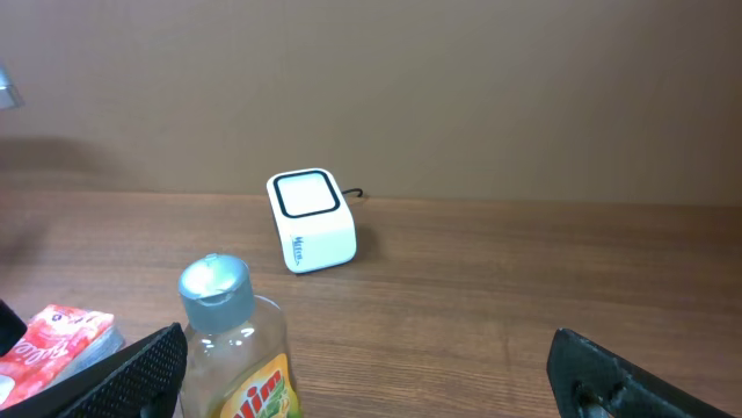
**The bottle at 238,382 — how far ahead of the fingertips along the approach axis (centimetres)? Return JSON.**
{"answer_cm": 6}

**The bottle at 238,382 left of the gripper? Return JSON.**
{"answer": true}

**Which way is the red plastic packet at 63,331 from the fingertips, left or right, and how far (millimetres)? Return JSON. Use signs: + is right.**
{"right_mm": -176}

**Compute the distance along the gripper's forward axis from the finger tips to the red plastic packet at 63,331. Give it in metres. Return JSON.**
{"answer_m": 0.09}

